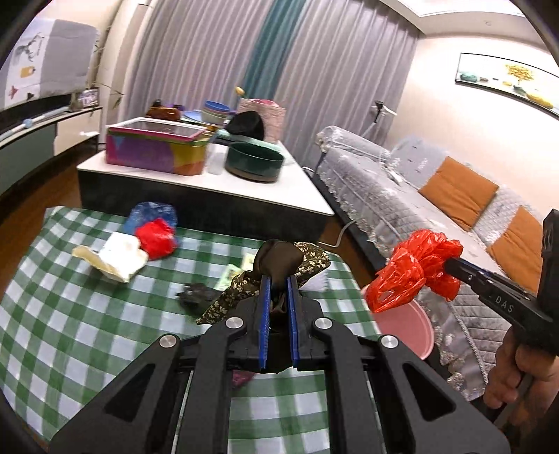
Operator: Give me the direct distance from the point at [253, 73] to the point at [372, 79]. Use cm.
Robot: approx 130.2 cm
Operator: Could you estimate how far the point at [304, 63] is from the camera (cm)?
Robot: I'd say 169.3 cm.
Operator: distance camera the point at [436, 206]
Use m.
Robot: It's roughly 1.127 m from the lens.
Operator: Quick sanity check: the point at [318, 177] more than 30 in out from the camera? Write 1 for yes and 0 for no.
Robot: 1
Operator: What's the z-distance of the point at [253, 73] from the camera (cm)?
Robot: Roughly 165.1 cm from the viewpoint.
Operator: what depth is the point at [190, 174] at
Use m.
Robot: 0.399 m from the camera.
